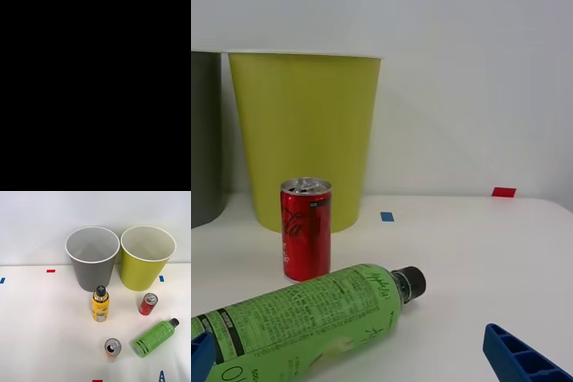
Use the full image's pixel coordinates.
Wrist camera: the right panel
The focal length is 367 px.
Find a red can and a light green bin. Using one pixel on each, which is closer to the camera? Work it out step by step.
Red can: pixel (305, 228), depth ≈ 36.4 cm
Light green bin: pixel (303, 135), depth ≈ 43.5 cm
Comparison: 36.4 < 43.5
Closer to the camera: red can
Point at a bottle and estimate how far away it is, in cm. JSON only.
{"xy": [305, 326], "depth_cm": 25.4}
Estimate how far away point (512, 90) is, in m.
0.608
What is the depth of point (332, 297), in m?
0.273
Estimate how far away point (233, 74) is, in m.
0.439
